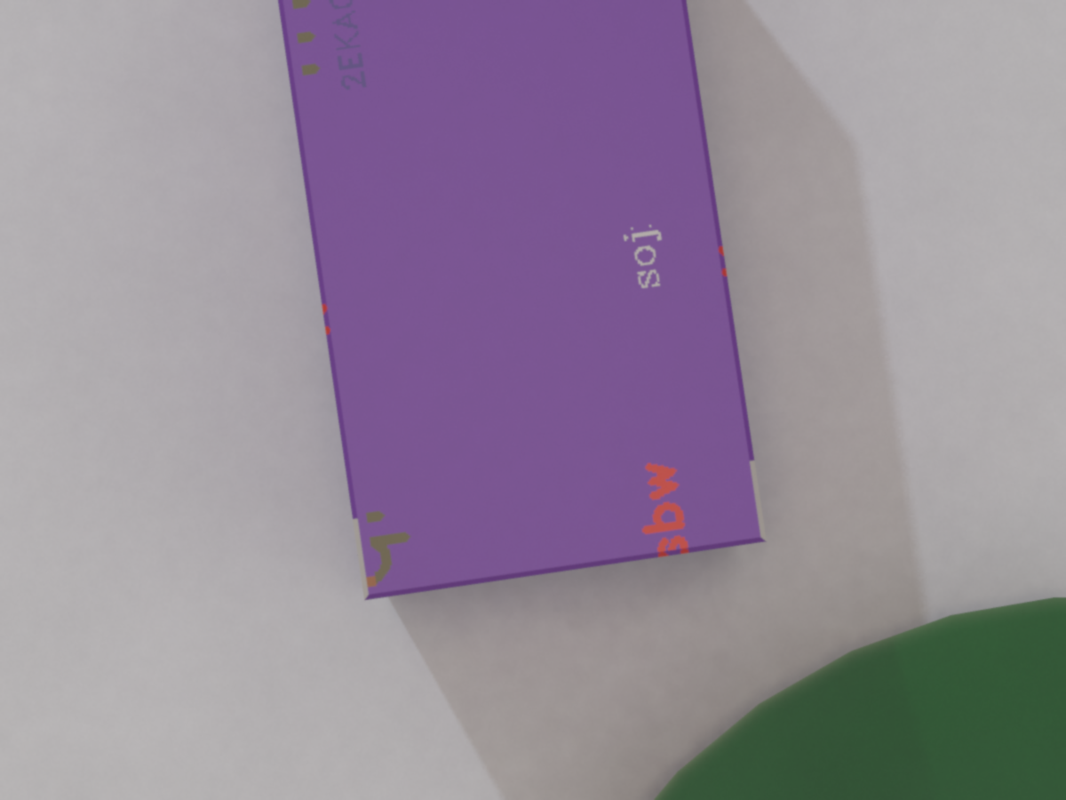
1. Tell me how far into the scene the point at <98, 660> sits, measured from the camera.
25.8 in.
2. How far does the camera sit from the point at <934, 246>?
25.9 in.
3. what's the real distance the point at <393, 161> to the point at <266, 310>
3.4 in.
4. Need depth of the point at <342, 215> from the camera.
22.8 in.
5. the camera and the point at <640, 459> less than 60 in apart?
Yes.
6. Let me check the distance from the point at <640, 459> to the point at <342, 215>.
2.3 in.
